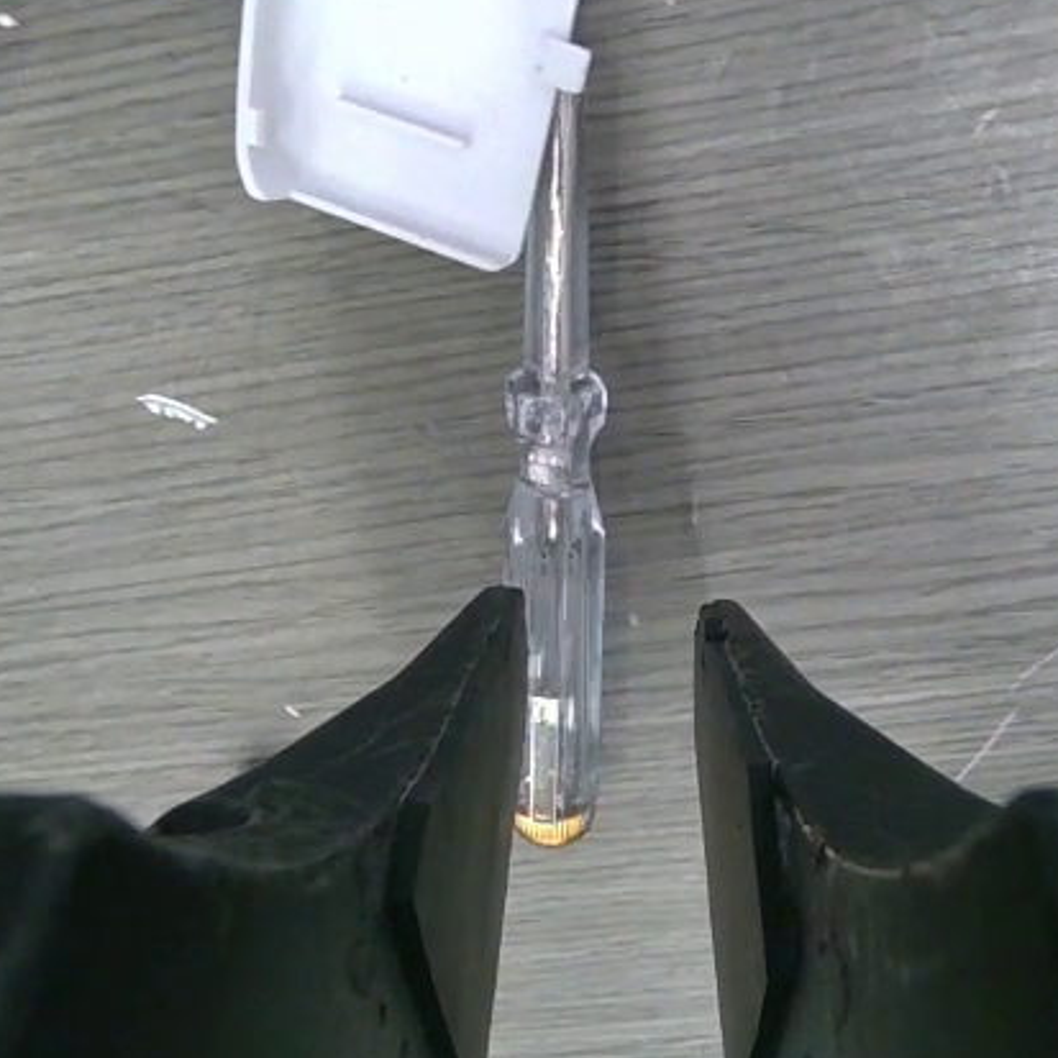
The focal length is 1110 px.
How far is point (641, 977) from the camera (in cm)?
19.7
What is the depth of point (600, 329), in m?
0.145
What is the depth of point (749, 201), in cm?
13.7
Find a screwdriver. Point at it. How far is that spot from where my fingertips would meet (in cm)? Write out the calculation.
Where the fingertips would meet: at (605, 626), depth ~ 14.9 cm
Screwdriver: at (552, 393), depth ~ 14.3 cm
Ahead = object depth - fingertip depth = 14.3 - 14.9 = -0.6 cm
Right of the fingertips ~ -0.7 cm
Down from the fingertips ~ -3.1 cm
Total distance = sqrt(ahead**2 + right**2 + down**2) = sqrt((-0.6)**2 + (-0.7)**2 + (-3.1)**2) = 3.2 cm
